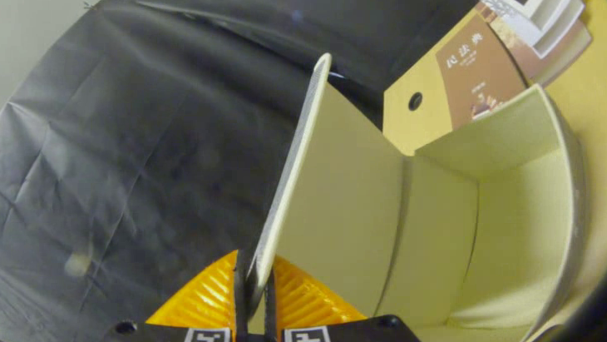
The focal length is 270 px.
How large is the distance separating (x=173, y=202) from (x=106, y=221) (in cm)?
20.7

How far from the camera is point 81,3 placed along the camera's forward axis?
825 millimetres

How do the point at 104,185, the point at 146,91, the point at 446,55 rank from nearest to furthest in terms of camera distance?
the point at 446,55, the point at 104,185, the point at 146,91

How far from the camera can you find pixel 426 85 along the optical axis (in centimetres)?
65.2

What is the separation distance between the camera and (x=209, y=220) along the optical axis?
0.69 metres

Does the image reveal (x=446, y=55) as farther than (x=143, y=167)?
No

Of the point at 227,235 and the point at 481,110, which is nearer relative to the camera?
the point at 481,110

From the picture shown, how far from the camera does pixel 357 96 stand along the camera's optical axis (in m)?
1.01

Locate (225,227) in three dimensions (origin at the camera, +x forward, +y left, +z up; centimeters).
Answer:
(69.8, 20.3, -17.8)

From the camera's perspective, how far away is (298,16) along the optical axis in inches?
32.83

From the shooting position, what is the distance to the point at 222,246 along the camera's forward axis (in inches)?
26.58

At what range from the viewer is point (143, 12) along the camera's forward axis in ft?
2.78

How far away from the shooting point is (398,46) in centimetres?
83.3

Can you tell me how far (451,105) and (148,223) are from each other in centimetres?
78.6

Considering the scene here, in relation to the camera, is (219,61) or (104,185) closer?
(104,185)

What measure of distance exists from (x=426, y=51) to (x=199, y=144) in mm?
844

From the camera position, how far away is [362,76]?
40.45 inches

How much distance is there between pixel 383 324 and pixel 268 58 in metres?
1.00

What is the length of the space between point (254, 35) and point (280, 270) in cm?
104.1

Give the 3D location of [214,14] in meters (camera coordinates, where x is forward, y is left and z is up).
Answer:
(0.886, 0.333, 0.721)

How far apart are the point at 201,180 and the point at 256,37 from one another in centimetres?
66.3

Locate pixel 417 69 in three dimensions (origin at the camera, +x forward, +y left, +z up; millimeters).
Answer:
(701, -348, 325)

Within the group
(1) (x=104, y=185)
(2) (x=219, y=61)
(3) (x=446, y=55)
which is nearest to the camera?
(3) (x=446, y=55)
